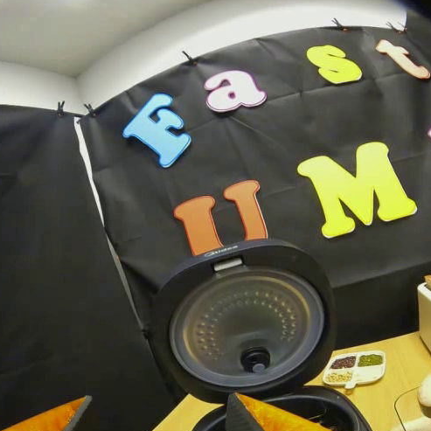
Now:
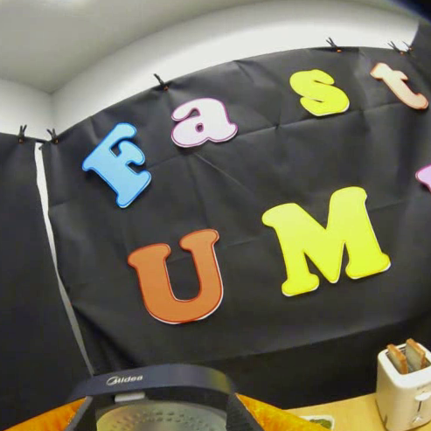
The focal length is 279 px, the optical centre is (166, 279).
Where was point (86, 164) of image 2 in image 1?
[126, 132]
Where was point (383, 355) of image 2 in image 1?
[422, 286]
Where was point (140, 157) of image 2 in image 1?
[178, 122]
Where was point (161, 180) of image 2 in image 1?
[200, 141]
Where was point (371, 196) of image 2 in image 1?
[392, 149]
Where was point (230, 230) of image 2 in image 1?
[269, 181]
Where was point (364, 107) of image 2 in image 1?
[375, 76]
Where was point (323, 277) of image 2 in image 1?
[358, 220]
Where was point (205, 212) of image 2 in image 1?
[244, 166]
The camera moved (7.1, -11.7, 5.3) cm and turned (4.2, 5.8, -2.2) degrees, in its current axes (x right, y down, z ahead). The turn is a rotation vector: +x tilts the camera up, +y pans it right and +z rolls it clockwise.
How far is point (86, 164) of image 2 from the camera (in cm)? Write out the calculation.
Match in image 1: (126, 132)
Lens distortion: too large to triangulate
Depth ≈ 100.4 cm
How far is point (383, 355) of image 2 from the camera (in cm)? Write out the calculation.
Match in image 1: (422, 286)
Lens distortion: too large to triangulate
Depth ≈ 45.0 cm
